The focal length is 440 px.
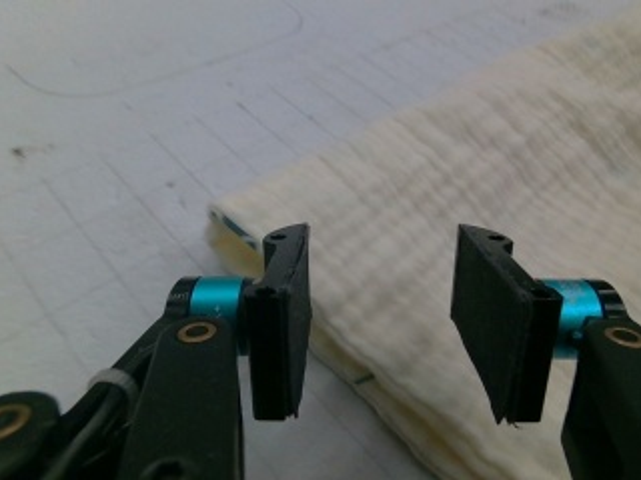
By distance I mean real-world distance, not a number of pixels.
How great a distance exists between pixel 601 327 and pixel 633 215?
14.4 cm

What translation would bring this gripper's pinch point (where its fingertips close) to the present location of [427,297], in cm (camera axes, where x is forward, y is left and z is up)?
(2.7, -2.0, -1.1)

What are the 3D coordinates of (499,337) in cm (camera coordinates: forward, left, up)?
(7.7, -3.3, -1.8)

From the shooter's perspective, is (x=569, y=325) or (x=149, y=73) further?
(x=149, y=73)

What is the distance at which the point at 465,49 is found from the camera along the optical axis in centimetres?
25.3

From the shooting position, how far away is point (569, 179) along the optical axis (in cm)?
18.6

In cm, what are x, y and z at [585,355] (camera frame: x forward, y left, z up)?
(6.6, -4.2, -1.8)

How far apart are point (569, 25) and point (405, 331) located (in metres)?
0.29

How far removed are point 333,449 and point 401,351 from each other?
0.111 ft

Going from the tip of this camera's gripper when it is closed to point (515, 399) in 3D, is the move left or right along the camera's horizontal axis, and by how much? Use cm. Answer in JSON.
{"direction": "right", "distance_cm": 1.8}

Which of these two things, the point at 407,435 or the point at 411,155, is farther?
the point at 411,155

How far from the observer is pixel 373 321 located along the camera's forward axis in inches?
5.18

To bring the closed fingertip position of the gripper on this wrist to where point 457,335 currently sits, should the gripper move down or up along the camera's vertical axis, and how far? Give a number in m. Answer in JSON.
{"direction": "down", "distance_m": 0.022}

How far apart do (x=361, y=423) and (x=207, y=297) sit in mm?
59

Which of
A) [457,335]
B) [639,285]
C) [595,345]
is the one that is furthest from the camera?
[639,285]

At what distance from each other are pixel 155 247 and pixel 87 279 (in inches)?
0.81

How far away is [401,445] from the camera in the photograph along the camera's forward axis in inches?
4.35

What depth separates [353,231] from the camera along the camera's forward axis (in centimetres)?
15.3

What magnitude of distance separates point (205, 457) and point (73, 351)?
0.278 feet

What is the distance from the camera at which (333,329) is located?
0.13 meters

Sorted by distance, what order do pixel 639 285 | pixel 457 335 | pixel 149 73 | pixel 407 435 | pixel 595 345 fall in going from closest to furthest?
pixel 595 345, pixel 407 435, pixel 457 335, pixel 639 285, pixel 149 73

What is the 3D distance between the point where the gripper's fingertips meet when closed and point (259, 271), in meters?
0.04

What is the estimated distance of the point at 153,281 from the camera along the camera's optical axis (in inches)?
5.13

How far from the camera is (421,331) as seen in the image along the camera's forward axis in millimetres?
132

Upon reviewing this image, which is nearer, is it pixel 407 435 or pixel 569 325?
pixel 569 325

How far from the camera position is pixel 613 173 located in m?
0.19

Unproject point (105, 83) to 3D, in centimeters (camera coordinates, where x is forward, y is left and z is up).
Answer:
(18.5, 9.0, 6.6)
